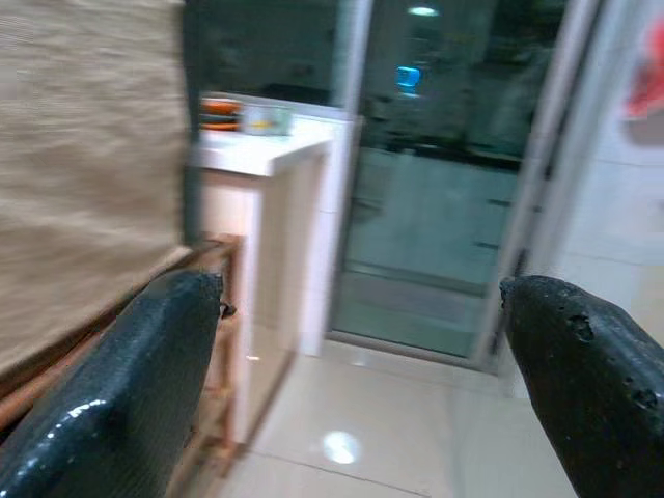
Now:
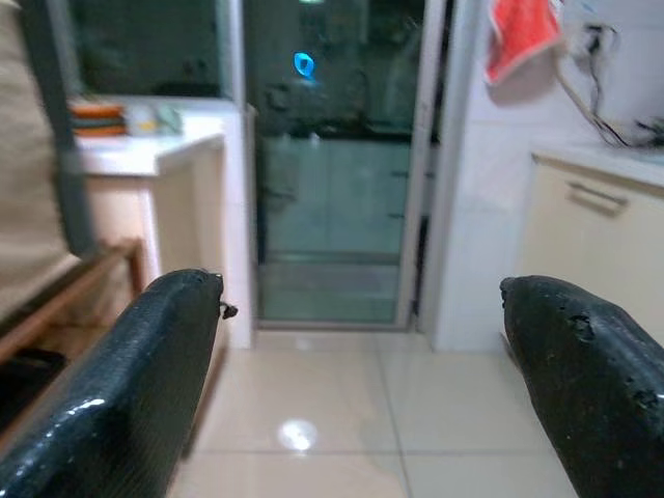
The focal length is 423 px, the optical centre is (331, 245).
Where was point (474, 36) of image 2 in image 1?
[615, 66]
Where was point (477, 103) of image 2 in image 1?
[607, 139]
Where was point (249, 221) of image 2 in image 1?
[337, 230]
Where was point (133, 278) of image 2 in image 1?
[229, 275]
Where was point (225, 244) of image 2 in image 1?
[310, 249]
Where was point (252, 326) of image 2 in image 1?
[323, 334]
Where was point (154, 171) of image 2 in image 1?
[267, 172]
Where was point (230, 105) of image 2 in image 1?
[340, 112]
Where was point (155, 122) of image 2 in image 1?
[268, 123]
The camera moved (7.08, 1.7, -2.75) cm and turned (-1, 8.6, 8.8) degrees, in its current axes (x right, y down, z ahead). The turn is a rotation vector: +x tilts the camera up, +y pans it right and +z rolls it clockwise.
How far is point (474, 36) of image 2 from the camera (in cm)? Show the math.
Match in image 1: (615, 66)
Lens distortion: small
With the camera's turn undone = (615, 66) rotated by (1, -8.6, -8.8) degrees = (505, 38)
Parallax in x = 505 − 474 = 31 px
Pixels from centre = 505 − 331 = 174 px
Depth = (focal length × move right − pixels from centre × move ahead) / parallax = (423 × 7.08 − 174 × (-2.75)) / 31 = (2994.84 − (-478.5)) / 31 = 3473.34 / 31 = 112.0 cm
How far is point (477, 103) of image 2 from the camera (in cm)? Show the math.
Match in image 1: (607, 139)
Lens distortion: small
With the camera's turn undone = (607, 139) rotated by (1, -8.6, -8.8) degrees = (507, 106)
Parallax in x = 507 − 477 = 30 px
Pixels from centre = 507 − 331 = 176 px
Depth = (focal length × move right − pixels from centre × move ahead) / parallax = (423 × 7.08 − 176 × (-2.75)) / 30 = (2994.84 − (-484)) / 30 = 3478.84 / 30 = 116.0 cm
